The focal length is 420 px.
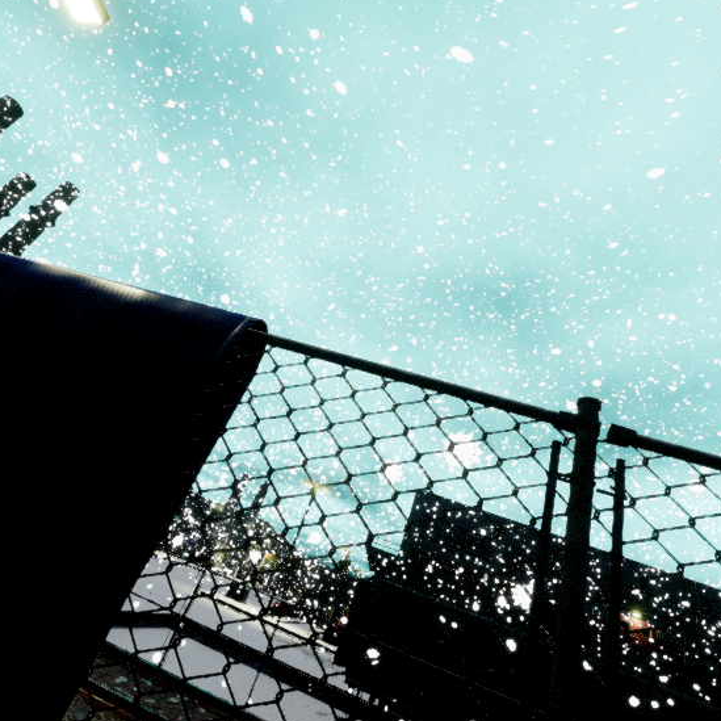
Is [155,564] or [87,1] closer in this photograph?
[87,1]

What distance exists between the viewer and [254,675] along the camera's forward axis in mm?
13420

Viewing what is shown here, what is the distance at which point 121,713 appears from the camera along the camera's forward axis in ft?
18.3

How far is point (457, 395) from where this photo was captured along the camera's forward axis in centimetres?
139

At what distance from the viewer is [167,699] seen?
22.9ft

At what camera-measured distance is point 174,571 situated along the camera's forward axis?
3909cm

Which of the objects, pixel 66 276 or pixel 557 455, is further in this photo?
pixel 66 276

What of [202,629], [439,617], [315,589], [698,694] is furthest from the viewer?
[315,589]

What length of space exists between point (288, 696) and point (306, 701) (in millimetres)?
729

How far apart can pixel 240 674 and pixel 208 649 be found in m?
2.20

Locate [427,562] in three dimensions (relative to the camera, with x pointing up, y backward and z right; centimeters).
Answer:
(-1888, -3899, 625)

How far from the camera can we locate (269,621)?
2714 cm

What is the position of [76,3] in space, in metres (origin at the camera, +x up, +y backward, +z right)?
(6.55, -7.74, -5.21)

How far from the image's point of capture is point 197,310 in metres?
1.53

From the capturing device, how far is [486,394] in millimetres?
1366

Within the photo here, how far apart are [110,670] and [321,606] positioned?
42509 mm

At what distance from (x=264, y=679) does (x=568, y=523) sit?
53.6ft

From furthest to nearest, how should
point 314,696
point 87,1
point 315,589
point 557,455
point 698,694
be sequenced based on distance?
point 315,589 → point 698,694 → point 314,696 → point 87,1 → point 557,455

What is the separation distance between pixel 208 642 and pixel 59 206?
1608 centimetres

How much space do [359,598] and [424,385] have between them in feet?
48.2

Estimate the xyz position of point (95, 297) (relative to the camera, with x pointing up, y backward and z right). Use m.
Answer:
(0.24, -1.56, -1.00)

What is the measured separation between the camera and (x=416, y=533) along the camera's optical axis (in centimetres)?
3769

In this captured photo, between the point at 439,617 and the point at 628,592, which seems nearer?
the point at 439,617
